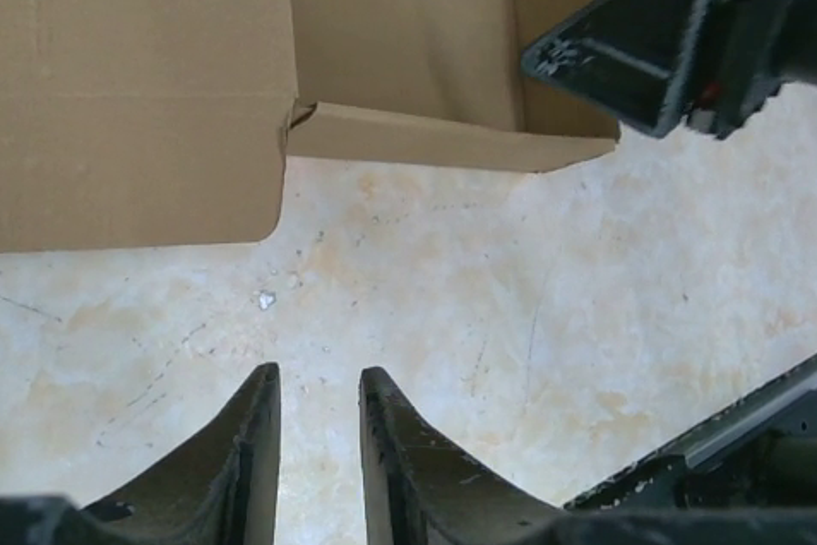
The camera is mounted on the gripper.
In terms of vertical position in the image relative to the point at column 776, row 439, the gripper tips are further up.
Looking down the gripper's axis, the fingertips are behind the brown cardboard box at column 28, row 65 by 13.1cm.
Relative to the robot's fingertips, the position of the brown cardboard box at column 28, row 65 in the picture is higher.
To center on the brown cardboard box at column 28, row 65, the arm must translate left.
